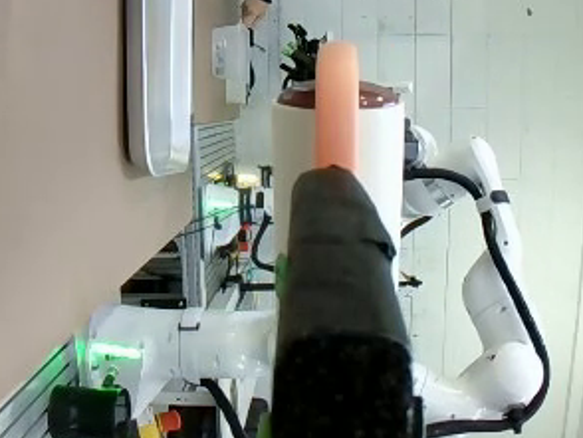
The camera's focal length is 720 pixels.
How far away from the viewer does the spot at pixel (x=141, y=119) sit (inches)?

~32.5 inches

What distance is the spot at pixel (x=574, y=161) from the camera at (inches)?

~166.7 inches

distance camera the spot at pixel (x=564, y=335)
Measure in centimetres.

~435.5 centimetres

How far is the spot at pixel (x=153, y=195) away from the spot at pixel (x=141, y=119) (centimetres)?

~18.9 centimetres

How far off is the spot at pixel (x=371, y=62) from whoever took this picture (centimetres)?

~436.6 centimetres

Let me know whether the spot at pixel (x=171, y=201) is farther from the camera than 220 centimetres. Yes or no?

No

